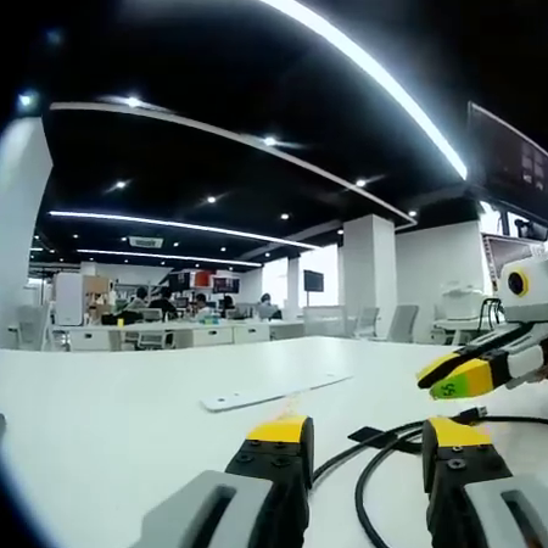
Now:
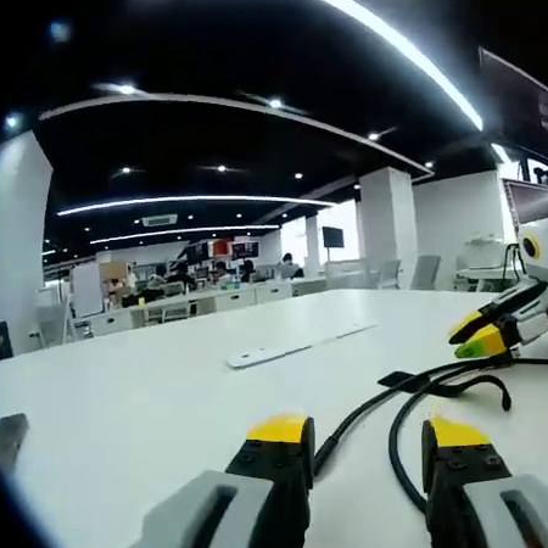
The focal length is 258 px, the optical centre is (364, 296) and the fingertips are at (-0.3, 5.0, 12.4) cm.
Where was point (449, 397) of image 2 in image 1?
[415, 453]
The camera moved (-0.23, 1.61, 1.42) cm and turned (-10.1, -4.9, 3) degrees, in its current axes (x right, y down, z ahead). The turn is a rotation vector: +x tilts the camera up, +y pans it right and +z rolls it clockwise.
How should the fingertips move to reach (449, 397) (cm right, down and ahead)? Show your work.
In image 1: (415, 453)
Lens distortion: too large to triangulate
Depth by eye ≈ 20.7 cm
Right of the camera ≈ 7.6 cm
Down from the camera ≈ 8.9 cm
Offset = (right, down, depth) − fingertips = (7.6, 8.9, 20.7) − (-0.3, 5.0, 12.4) = (7.9, 3.9, 8.3) cm
Between the fingers? no
